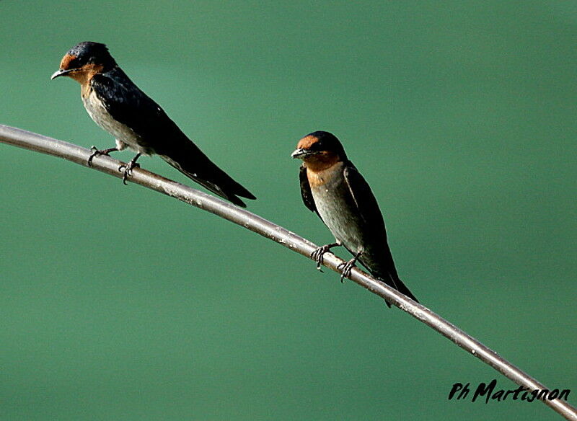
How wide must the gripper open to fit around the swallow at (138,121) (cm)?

4.6 centimetres

